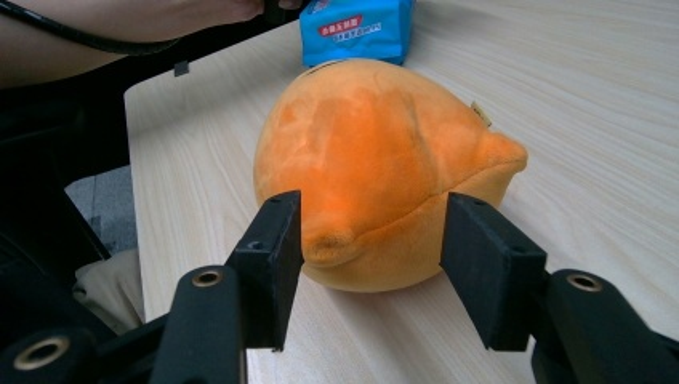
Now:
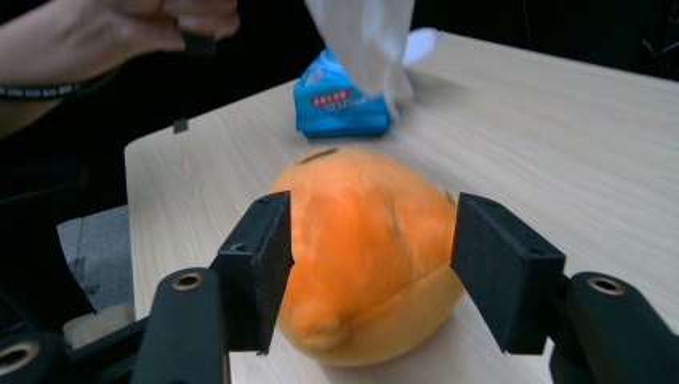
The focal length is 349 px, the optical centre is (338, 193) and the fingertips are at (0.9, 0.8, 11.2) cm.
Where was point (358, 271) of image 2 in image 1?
[375, 177]
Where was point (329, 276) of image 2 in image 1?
[340, 184]
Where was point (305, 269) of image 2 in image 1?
[313, 180]
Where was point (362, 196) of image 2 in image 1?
[379, 96]
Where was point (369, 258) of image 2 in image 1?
[387, 163]
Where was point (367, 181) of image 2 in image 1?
[384, 82]
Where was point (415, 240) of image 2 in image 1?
[440, 148]
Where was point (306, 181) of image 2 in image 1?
[313, 89]
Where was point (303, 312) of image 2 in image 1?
[311, 224]
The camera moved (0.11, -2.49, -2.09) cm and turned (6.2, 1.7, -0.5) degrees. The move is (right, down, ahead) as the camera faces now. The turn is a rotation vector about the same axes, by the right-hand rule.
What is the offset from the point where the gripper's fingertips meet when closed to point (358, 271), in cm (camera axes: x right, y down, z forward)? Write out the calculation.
Match in image 1: (375, 177)
Lens distortion: small
Corrected for the turn = (375, 177) rotated by (-6.2, -1.7, 0.5) degrees = (365, 215)
Disparity in y = 215 - 271 = -56 px
Pixels from centre = 215 - 193 = 22 px
Depth = (focal length * move down - pixels from centre * move ahead) / disparity = (349 * (-2.49) - 22 * (-2.09)) / (-56) = (-869.01 - (-45.98)) / (-56) = -823.03 / (-56) = 14.7 cm
Right of the camera = (x - centre x) * depth / focal length = (358 - 338) * 14.7 / 349 = 0.8 cm
Down from the camera = (y - centre y) * depth / focal length = (271 - 193) * 14.7 / 349 = 3.3 cm
From the fingertips = (right, down, depth) - fingertips = (0.8, 3.3, 14.7) - (0.9, 0.8, 11.2) = (-0.1, 2.5, 3.5) cm
Would the fingertips close on that exact spot? no
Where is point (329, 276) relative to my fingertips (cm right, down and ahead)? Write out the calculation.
Match in image 1: (340, 184)
Lens distortion: small
Corrected for the turn = (340, 184) rotated by (-6.2, -1.7, 0.5) degrees = (330, 222)
Disparity in y = 222 - 276 = -54 px
Pixels from centre = 222 - 193 = 29 px
Depth = (focal length * move down - pixels from centre * move ahead) / disparity = (349 * (-2.49) - 29 * (-2.09)) / (-54) = (-869.01 - (-60.61)) / (-54) = -808.4 / (-54) = 15.0 cm
Right of the camera = (x - centre x) * depth / focal length = (329 - 338) * 15.0 / 349 = -0.4 cm
Down from the camera = (y - centre y) * depth / focal length = (276 - 193) * 15.0 / 349 = 3.6 cm
From the fingertips = (right, down, depth) - fingertips = (-0.4, 3.6, 15.0) - (0.9, 0.8, 11.2) = (-1.3, 2.8, 3.8) cm
Would the fingertips close on that exact spot? no
